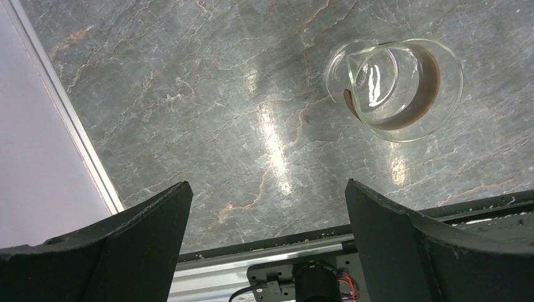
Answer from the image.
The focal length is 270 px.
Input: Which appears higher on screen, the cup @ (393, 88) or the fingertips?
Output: The cup @ (393, 88).
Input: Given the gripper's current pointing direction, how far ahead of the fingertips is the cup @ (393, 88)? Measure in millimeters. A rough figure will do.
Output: 175 mm.
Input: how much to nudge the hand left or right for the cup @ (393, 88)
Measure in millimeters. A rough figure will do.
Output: Right: 144 mm.
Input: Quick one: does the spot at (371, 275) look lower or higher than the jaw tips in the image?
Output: Lower.
